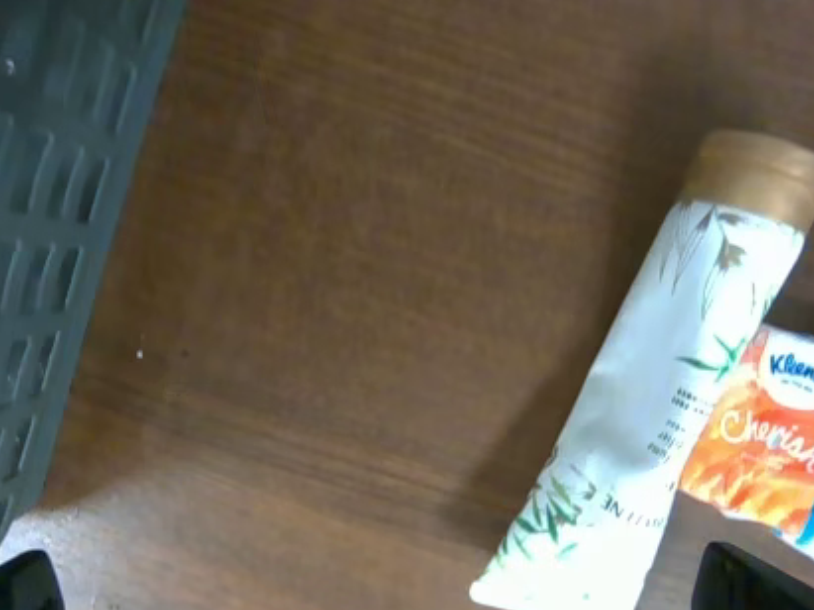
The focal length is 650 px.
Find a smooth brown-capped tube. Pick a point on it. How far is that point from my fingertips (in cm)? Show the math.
Where the fingertips would meet: at (375, 583), depth ~ 9.5 cm
Smooth brown-capped tube: at (757, 173), depth ~ 23.0 cm
Ahead = object depth - fingertip depth = 23.0 - 9.5 = 13.5 cm
Right of the fingertips ~ 13.6 cm
Down from the fingertips ~ -9.9 cm
Straight-line distance = sqrt(ahead**2 + right**2 + down**2) = sqrt(13.5**2 + 13.6**2 + (-9.9)**2) = 21.6 cm
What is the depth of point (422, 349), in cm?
29.2
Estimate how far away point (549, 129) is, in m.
0.280
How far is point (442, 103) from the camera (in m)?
0.283
